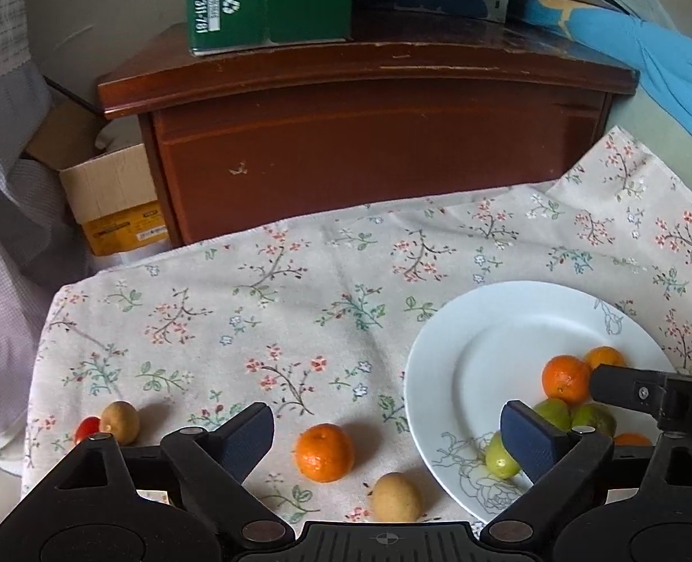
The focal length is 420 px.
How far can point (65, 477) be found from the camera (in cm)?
6.9

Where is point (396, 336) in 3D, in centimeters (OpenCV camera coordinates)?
(3.5, 3.9, 29.3)

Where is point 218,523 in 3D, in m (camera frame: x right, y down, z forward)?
(-0.023, 0.041, 0.062)

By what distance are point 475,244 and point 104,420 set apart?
12.35 inches

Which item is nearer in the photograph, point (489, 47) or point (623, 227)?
point (489, 47)

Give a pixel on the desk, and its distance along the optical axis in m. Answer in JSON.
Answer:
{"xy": [297, 305], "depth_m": 0.313}

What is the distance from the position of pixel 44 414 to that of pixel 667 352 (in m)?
0.487

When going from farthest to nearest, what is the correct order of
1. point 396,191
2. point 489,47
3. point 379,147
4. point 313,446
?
1. point 396,191
2. point 379,147
3. point 489,47
4. point 313,446

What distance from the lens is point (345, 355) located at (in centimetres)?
27.7

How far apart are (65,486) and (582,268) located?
38.6 cm

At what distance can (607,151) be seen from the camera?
1.149 feet

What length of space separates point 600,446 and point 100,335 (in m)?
0.334

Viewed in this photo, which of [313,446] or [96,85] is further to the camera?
[96,85]

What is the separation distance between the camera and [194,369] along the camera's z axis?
275mm

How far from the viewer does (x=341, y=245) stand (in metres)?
0.351

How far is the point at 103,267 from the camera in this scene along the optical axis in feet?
1.591

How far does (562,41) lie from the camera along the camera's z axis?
0.381 m

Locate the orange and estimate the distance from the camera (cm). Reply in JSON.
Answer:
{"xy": [325, 452], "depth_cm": 20.5}

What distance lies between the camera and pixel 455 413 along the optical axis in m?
0.237
